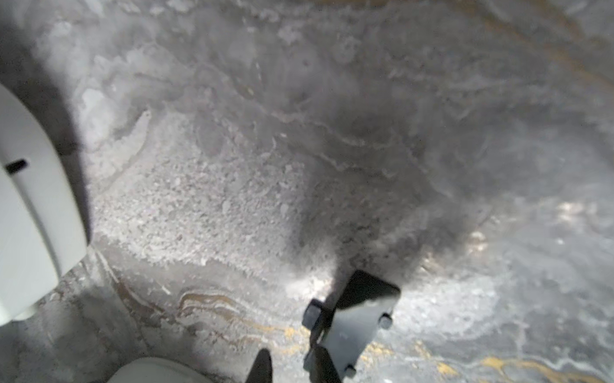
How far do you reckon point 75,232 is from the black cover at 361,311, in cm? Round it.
The distance is about 12 centimetres.
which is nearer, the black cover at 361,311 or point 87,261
Closer: the black cover at 361,311
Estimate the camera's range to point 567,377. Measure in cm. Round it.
Somewhere near 9 centimetres.
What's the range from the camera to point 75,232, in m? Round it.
It's 0.12 metres away.
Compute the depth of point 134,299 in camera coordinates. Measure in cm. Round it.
About 14 centimetres.
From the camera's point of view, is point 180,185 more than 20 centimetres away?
no
